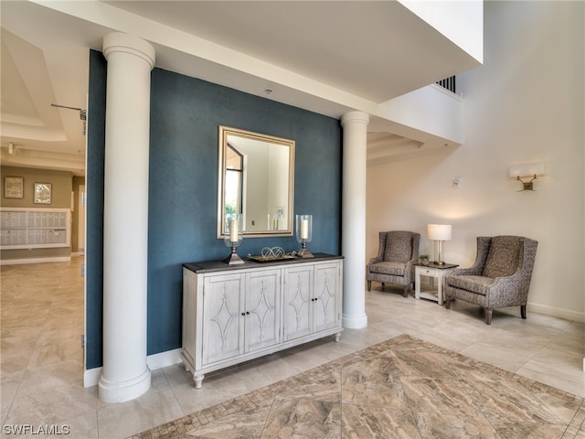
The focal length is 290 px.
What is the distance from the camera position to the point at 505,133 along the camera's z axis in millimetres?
4320

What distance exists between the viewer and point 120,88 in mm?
1980

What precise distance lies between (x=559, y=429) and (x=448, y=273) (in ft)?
9.24

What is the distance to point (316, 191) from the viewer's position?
3441 millimetres

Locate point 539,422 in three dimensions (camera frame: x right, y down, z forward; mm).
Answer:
(1508, 1235, 1789)

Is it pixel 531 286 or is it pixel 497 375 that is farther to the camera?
pixel 531 286

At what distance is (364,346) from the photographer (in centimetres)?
287

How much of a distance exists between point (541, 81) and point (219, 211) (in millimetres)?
4579

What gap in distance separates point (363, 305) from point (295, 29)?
285 centimetres

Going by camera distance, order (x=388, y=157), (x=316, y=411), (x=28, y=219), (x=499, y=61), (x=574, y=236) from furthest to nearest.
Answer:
(x=28, y=219) → (x=388, y=157) → (x=499, y=61) → (x=574, y=236) → (x=316, y=411)

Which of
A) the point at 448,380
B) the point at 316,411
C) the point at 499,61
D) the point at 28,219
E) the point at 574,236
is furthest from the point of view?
the point at 28,219

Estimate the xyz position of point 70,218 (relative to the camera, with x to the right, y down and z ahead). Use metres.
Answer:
(-6.00, -0.04, 7.94)

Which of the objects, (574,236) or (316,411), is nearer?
(316,411)

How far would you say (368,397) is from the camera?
202 centimetres

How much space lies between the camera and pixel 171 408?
190cm

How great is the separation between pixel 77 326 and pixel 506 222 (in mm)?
5778

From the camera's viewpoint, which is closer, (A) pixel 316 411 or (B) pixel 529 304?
(A) pixel 316 411

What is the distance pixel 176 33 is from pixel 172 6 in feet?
0.76

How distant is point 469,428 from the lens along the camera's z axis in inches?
67.9

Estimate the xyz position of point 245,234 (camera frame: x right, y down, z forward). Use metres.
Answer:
(-0.46, 0.15, 2.86)

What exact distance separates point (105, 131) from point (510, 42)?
534cm

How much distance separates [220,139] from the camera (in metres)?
2.69

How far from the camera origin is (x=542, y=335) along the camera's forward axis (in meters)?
3.19
